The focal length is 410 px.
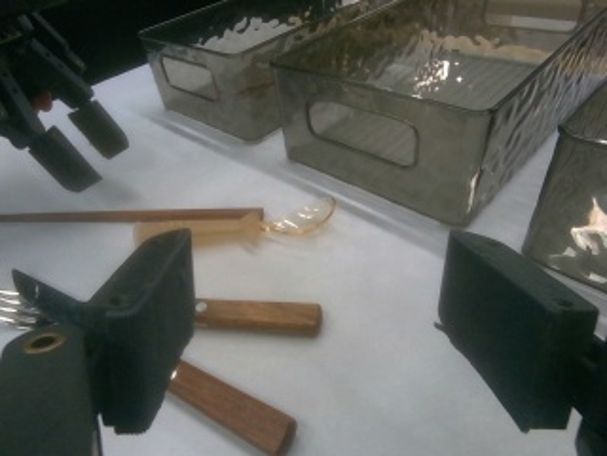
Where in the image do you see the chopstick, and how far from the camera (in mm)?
(107, 217), 295 mm

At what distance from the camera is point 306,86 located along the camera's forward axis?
26.6 centimetres

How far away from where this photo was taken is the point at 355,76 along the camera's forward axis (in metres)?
0.36

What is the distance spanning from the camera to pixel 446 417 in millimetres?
172

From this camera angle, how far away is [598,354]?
6.8cm

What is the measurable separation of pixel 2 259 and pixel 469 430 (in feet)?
0.98

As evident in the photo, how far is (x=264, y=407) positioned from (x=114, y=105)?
399mm

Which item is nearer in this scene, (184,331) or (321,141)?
(184,331)

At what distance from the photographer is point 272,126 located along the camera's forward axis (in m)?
0.36

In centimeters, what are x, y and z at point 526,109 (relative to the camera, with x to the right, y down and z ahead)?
(12.5, -6.7, 23.8)

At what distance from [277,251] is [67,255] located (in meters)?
0.14

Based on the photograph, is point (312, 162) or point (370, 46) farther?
point (370, 46)

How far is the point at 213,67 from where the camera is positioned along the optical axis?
32.4cm

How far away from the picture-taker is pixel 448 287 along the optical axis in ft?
0.32

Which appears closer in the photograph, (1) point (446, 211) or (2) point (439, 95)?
(1) point (446, 211)

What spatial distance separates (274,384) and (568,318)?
14.4 centimetres

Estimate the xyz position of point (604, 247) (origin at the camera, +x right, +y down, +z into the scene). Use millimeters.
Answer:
(135, 9, 193)

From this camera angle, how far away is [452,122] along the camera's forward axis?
0.21 m
